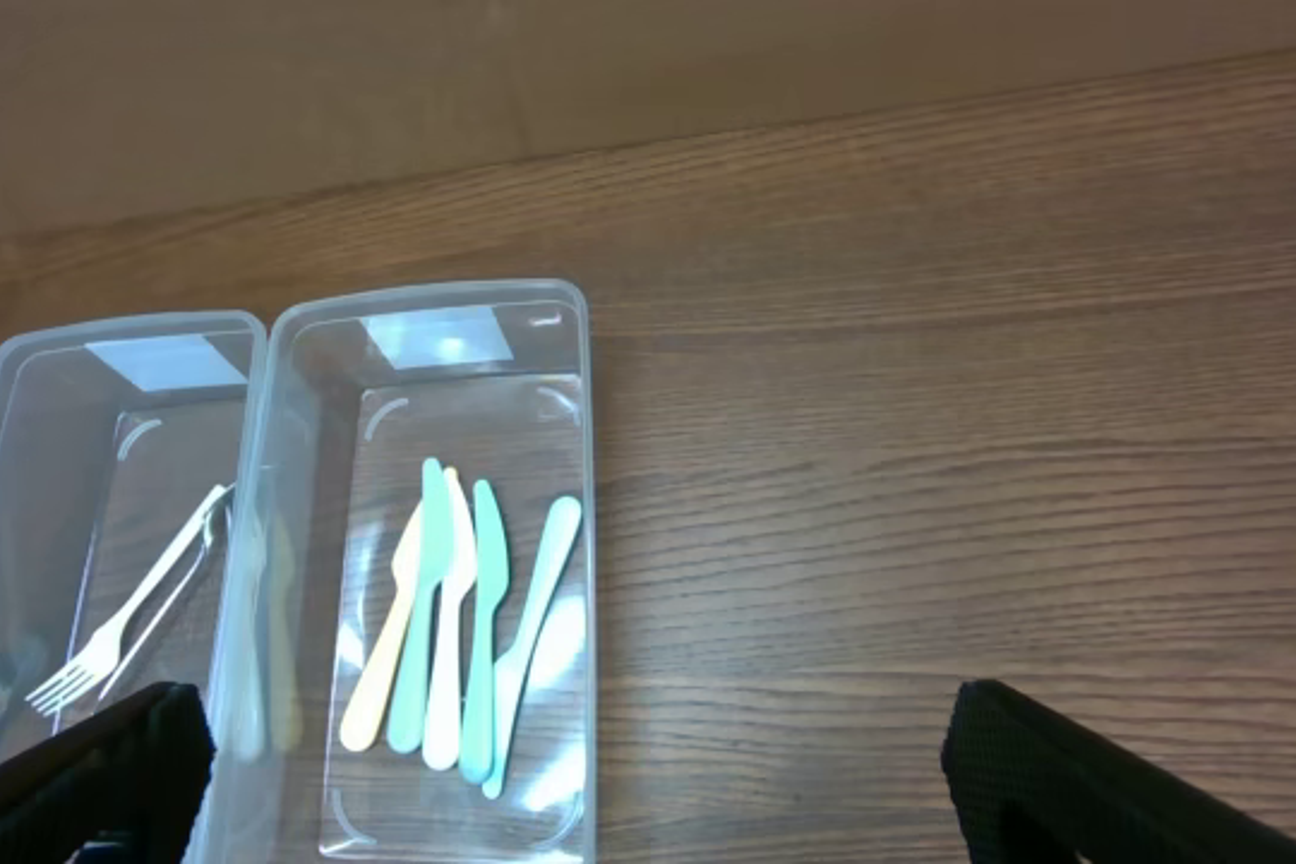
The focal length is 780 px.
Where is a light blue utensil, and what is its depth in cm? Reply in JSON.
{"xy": [560, 531], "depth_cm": 47.2}
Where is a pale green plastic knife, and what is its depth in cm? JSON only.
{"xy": [411, 687], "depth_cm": 45.5}
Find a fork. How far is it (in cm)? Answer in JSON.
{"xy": [97, 661], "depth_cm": 49.7}
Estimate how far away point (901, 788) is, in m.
0.402
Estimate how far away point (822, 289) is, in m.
0.513
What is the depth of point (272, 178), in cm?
60.2
